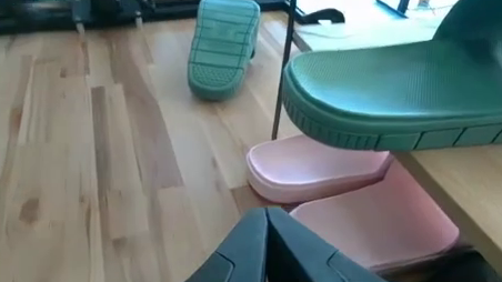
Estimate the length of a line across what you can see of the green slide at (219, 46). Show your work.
Physical size ≈ 8.5 cm
Endpoints: (192, 42), (252, 53)
Size in the image = √((252 − 192)² + (53 − 42)²) = 61 px
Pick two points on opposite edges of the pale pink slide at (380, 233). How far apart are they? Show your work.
Physical size ≈ 8.0 cm
Endpoints: (360, 189), (396, 268)
Size in the image = √((396 − 360)² + (268 − 189)²) = 87 px
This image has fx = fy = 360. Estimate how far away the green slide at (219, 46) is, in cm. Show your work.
Depth = focal length × physical size / size in the image = 360 × 8.5 / 61 = 50.2 cm
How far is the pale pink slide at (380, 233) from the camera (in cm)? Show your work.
Depth = focal length × physical size / size in the image = 360 × 8.0 / 87 = 33.1 cm
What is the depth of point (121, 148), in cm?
42.4
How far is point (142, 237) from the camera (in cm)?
33.3
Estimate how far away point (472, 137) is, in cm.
20.5
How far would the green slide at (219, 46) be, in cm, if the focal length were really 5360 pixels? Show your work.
Depth = focal length × physical size / size in the image = 5360 × 8.5 / 61 = 746.9 cm
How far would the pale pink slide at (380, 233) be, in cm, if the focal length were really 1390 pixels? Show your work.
Depth = focal length × physical size / size in the image = 1390 × 8.0 / 87 = 127.8 cm
